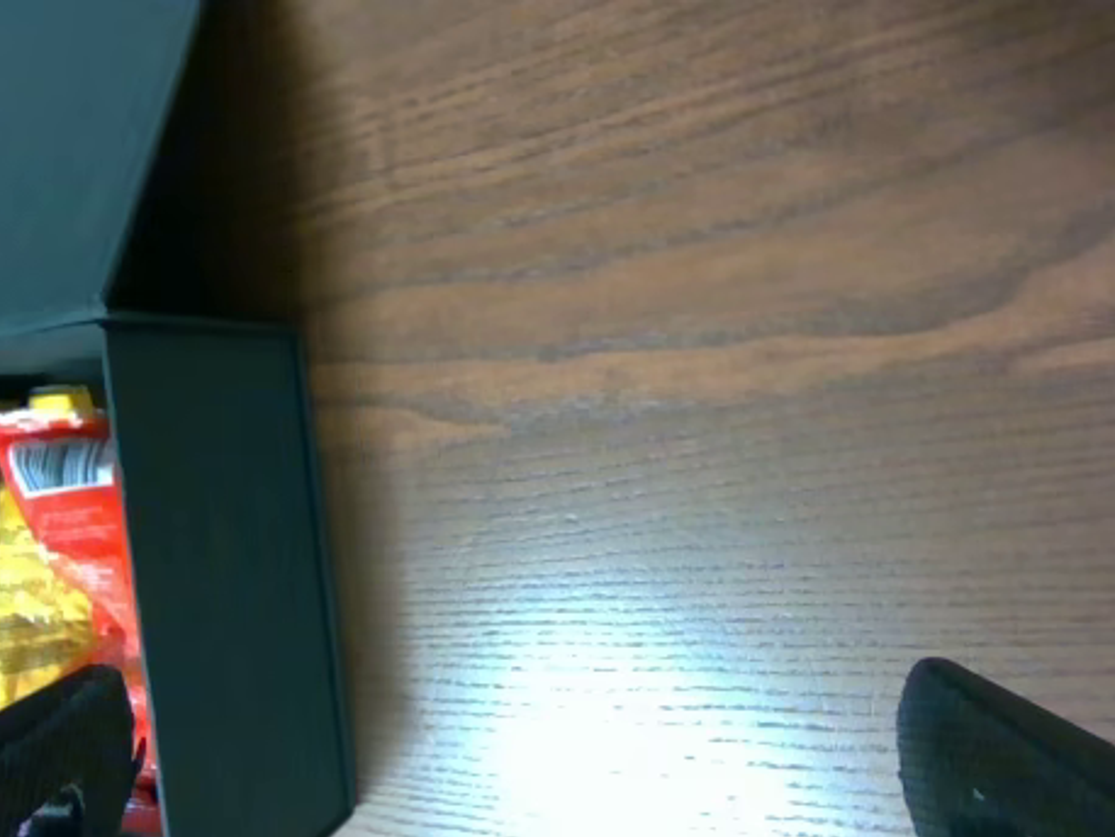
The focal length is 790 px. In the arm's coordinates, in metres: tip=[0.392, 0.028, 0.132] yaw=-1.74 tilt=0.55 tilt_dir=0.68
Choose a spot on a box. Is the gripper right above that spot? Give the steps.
Box: pixel (222, 560)
Going straight down, the gripper lands at: (717, 524)
Error right in the image ≈ -0.138 m
Error up in the image ≈ -0.014 m
Image right, in the arm's axes = (cos(yaw), sin(yaw)) = (cos(-1.74), sin(-1.74)) = (-0.168, -0.986)
Image up, in the arm's axes = (-sin(yaw), cos(yaw)) = (0.986, -0.168)
Move = error right · image right + error up · image up = -0.138 · (-0.168, -0.986) + (-0.014) · (0.986, -0.168) = (0.009, 0.138) m
Target = tip + move = (0.392, 0.028) + (0.009, 0.138) = (0.401, 0.166) m
Length of the move = √(0.009² + 0.138²) = 0.138 m
Lined up (within 0.02 m)? 0.138 ≥ 0.02, so no
